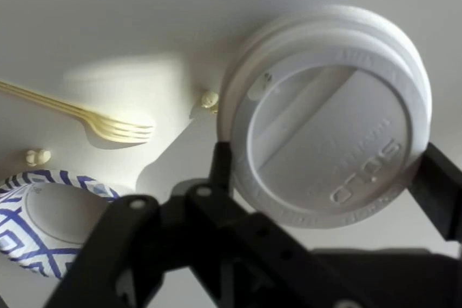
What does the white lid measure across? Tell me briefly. Looks like 8.1 cm.
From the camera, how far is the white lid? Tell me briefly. 15.2 cm.
